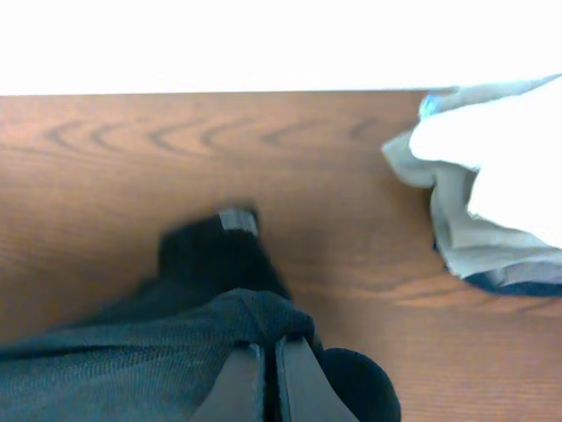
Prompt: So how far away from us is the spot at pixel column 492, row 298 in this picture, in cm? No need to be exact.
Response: Estimated at 48 centimetres.

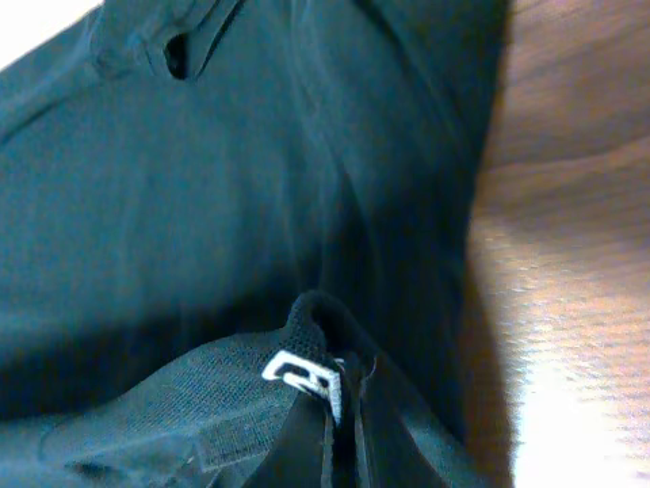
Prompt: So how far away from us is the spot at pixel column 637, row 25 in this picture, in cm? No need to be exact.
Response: Estimated at 16 centimetres.

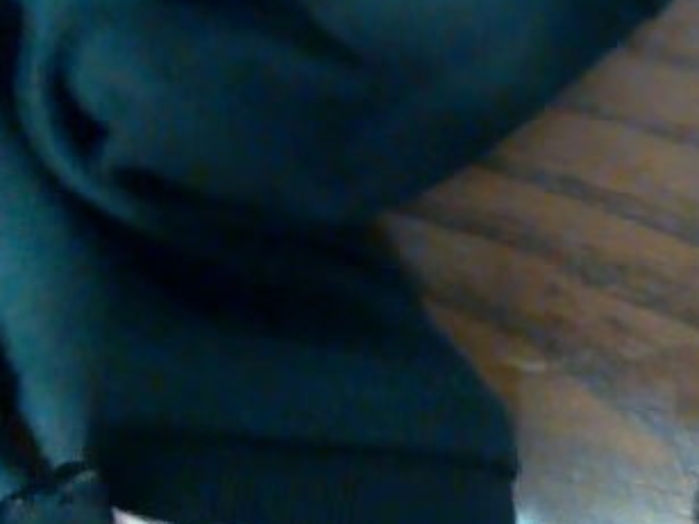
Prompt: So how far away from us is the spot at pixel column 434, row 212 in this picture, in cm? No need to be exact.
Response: Estimated at 11 centimetres.

